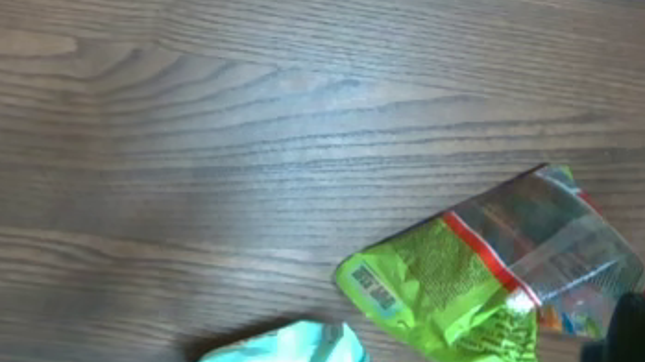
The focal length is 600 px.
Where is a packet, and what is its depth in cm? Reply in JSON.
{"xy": [512, 266], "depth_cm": 38.2}
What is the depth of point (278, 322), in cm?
39.3
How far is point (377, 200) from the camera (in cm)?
40.7
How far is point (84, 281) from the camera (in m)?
0.378
